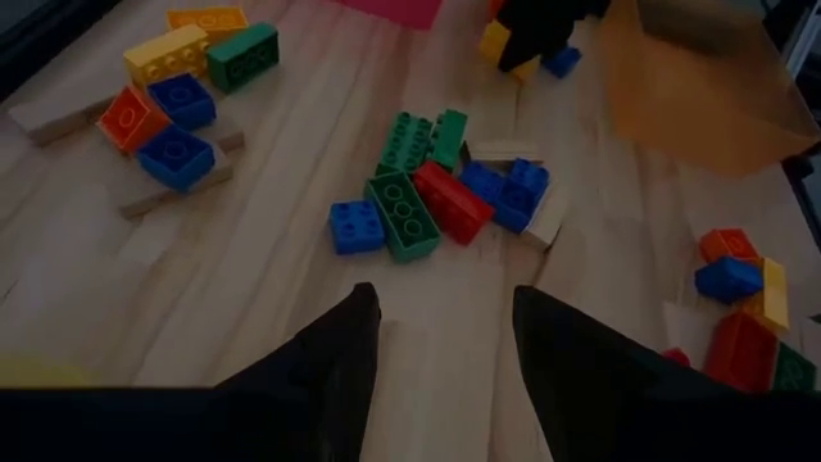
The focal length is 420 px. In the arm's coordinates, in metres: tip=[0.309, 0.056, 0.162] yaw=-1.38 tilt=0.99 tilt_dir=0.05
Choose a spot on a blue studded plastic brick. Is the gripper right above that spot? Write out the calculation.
Blue studded plastic brick: at (357, 229)
Where the gripper would land: (370, 430)
Error right in the picture ~ -0.020 m
Error up in the picture ~ 0.122 m
Picture right, in the arm's axes = (cos(yaw), sin(yaw)) = (cos(-1.38), sin(-1.38)) = (0.190, -0.982)
Picture up, in the arm's axes = (-sin(yaw), cos(yaw)) = (0.982, 0.190)
Move = error right * picture right + error up * picture up = -0.020 * (0.190, -0.982) + 0.122 * (0.982, 0.190) = (0.116, 0.043) m
Goal = tip + move = (0.309, 0.056) + (0.116, 0.043) = (0.425, 0.099) m
Distance to move = sqrt(0.116**2 + 0.043**2) = 0.124 m
Lined up (within 0.02 m)? 0.124 >= 0.02, so no
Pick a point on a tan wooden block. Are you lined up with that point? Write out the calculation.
Tan wooden block: at (67, 108)
Where the gripper would land: (370, 430)
Error right in the picture ~ -0.232 m
Error up in the picture ~ 0.192 m
Picture right, in the arm's axes = (cos(yaw), sin(yaw)) = (cos(-1.38), sin(-1.38)) = (0.190, -0.982)
Picture up, in the arm's axes = (-sin(yaw), cos(yaw)) = (0.982, 0.190)
Move = error right * picture right + error up * picture up = -0.232 * (0.190, -0.982) + 0.192 * (0.982, 0.190) = (0.144, 0.264) m
Goal = tip + move = (0.309, 0.056) + (0.144, 0.264) = (0.453, 0.320) m
Distance to move = sqrt(0.144**2 + 0.264**2) = 0.301 m
Lined up (within 0.02 m)? 0.301 >= 0.02, so no
